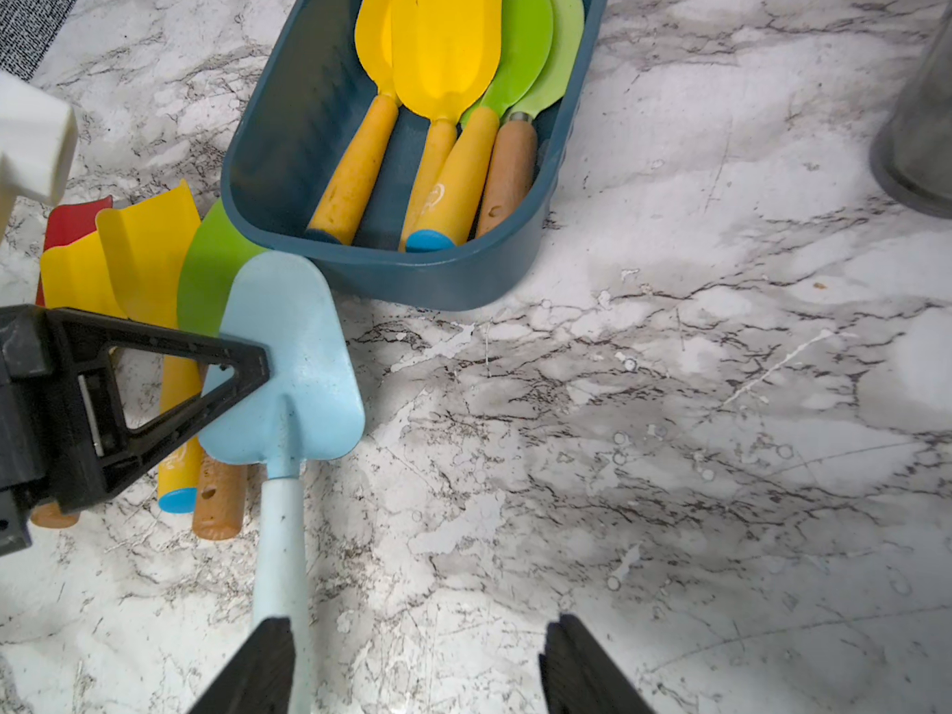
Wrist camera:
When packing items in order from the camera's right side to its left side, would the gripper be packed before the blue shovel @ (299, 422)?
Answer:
Yes
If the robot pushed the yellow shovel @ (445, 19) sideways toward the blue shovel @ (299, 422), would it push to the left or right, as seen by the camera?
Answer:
Left
